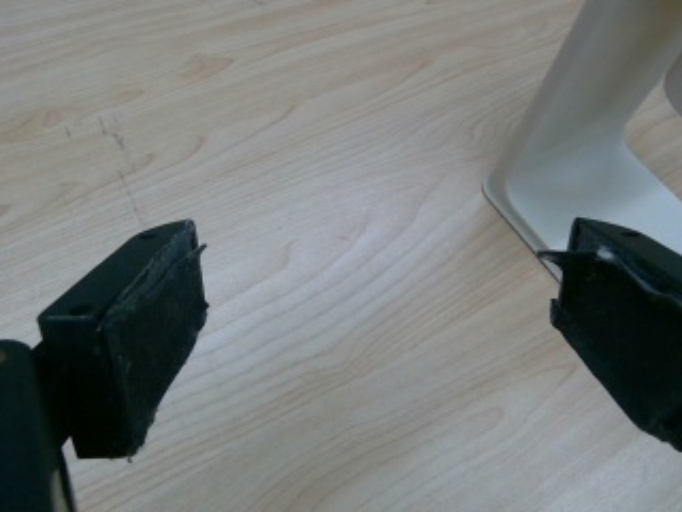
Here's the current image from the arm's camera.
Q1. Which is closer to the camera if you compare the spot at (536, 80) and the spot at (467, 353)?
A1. spot at (467, 353)

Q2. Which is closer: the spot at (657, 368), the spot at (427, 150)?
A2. spot at (657, 368)

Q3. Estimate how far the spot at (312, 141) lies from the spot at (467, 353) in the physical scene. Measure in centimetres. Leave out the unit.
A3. 16.5

